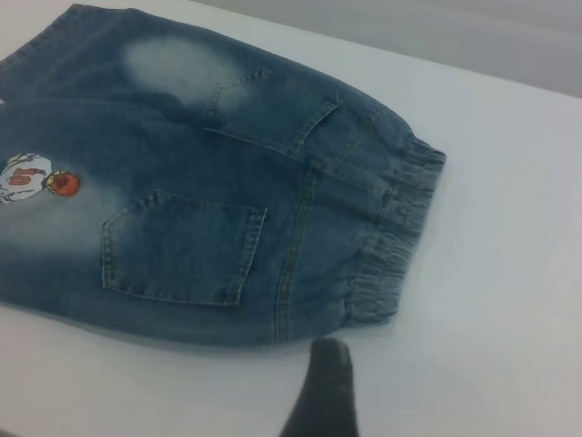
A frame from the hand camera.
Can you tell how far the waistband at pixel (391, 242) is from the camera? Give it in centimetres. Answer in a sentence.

Looking through the camera, the waistband at pixel (391, 242) is about 54.3 centimetres away.

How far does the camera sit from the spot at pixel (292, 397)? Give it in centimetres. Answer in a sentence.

The spot at pixel (292, 397) sits 46.1 centimetres from the camera.

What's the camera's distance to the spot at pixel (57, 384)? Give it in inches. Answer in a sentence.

In this image, the depth of the spot at pixel (57, 384) is roughly 17.9 inches.

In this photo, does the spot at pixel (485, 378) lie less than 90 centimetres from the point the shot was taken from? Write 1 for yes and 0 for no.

1

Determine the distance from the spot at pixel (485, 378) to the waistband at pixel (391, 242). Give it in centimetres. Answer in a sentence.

Going straight from the spot at pixel (485, 378) to the waistband at pixel (391, 242) covers 13.6 centimetres.

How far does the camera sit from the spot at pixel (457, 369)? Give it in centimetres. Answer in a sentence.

The camera sees the spot at pixel (457, 369) at a depth of 48.5 centimetres.

